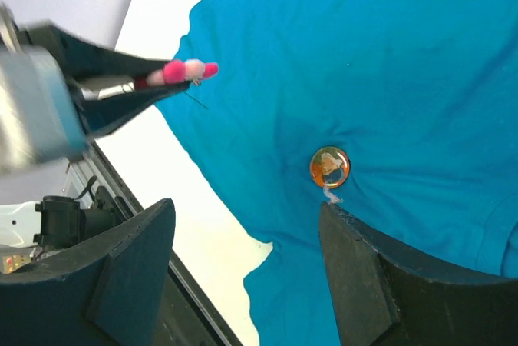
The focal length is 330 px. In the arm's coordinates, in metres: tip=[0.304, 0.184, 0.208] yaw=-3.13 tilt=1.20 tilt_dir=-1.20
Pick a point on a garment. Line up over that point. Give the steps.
Garment: at (418, 74)
Where the gripper would land: (395, 217)
Error right in the picture ≈ 0.029 m
Error up in the picture ≈ 0.127 m
Picture right, in the arm's axes = (cos(yaw), sin(yaw)) = (cos(-3.13), sin(-3.13)) = (-1.000, -0.012)
Picture up, in the arm's axes = (-sin(yaw), cos(yaw)) = (0.012, -1.000)
Move = error right × picture right + error up × picture up = 0.029 × (-1.000, -0.012) + 0.127 × (0.012, -1.000) = (-0.027, -0.127) m
Target = tip + move = (0.304, 0.184) + (-0.027, -0.127) = (0.277, 0.057) m
Length of the move = √((-0.027)² + (-0.127)²) = 0.130 m
Lined up already (within 0.02 m)? 0.130 ≥ 0.02, so no
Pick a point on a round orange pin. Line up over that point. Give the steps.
Round orange pin: at (330, 161)
Where the gripper would land: (395, 217)
Error right in the picture ≈ -0.062 m
Error up in the picture ≈ 0.058 m
Picture right, in the arm's axes = (cos(yaw), sin(yaw)) = (cos(-3.13), sin(-3.13)) = (-1.000, -0.012)
Picture up, in the arm's axes = (-sin(yaw), cos(yaw)) = (0.012, -1.000)
Move = error right × picture right + error up × picture up = -0.062 × (-1.000, -0.012) + 0.058 × (0.012, -1.000) = (0.063, -0.057) m
Target = tip + move = (0.304, 0.184) + (0.063, -0.057) = (0.367, 0.127) m
Length of the move = √(0.063² + (-0.057)²) = 0.085 m
Lined up already (within 0.02 m)? 0.085 ≥ 0.02, so no
